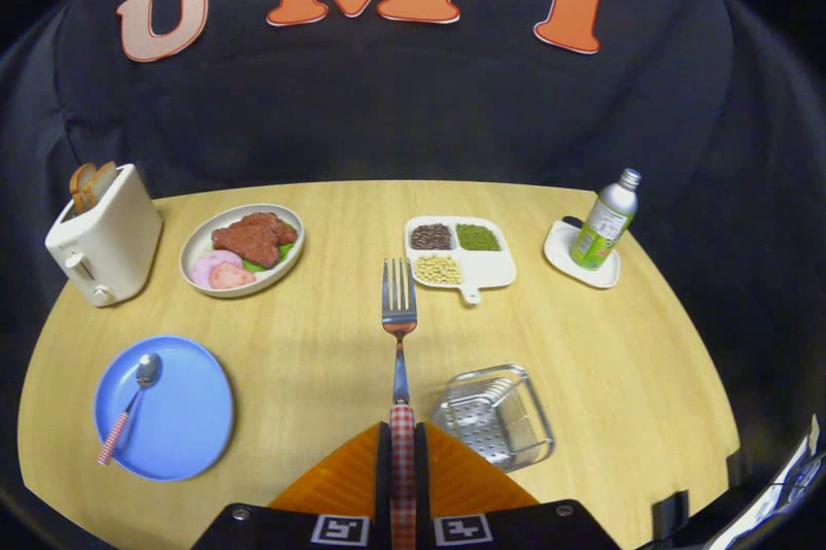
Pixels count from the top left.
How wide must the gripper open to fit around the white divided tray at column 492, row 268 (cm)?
14.8 cm
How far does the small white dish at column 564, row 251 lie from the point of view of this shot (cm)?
48.8 cm
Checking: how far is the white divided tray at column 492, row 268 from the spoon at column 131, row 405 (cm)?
50.8 cm
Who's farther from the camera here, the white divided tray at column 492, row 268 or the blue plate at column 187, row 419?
the white divided tray
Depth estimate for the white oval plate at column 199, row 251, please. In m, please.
0.452 m
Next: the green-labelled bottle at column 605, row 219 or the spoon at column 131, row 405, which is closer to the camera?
the spoon
